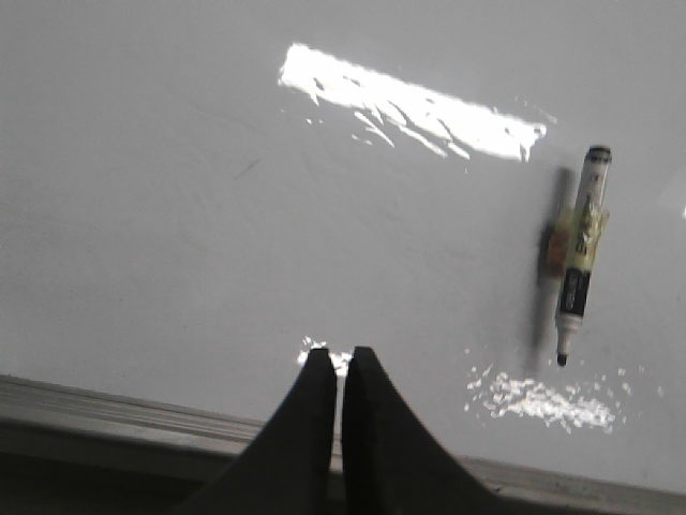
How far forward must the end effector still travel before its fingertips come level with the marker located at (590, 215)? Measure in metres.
0.189
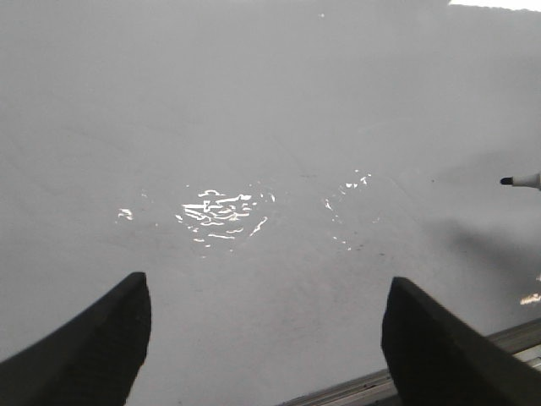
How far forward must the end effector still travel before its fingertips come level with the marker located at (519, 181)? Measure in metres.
0.153
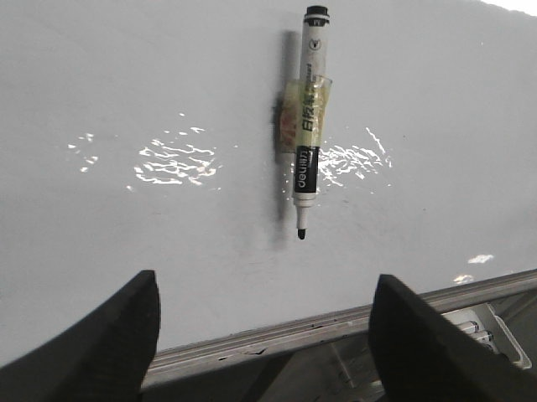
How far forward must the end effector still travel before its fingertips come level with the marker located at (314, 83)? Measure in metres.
0.136
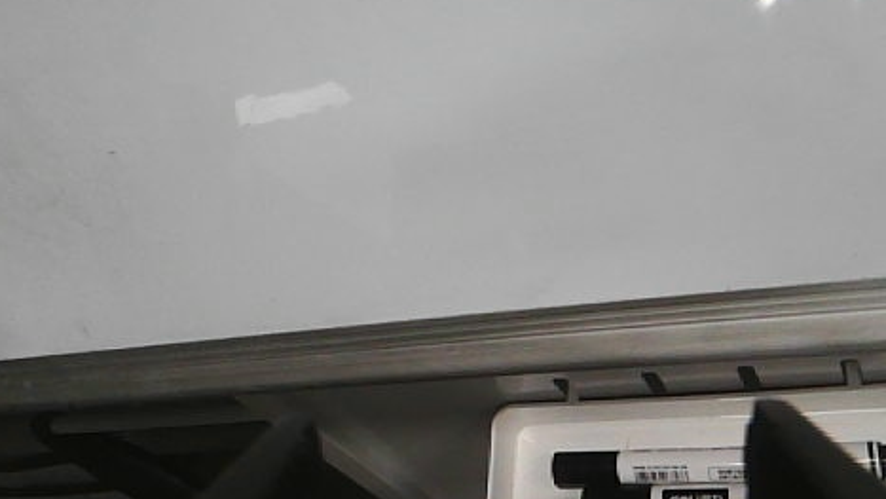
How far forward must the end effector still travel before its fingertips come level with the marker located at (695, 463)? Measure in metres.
0.242
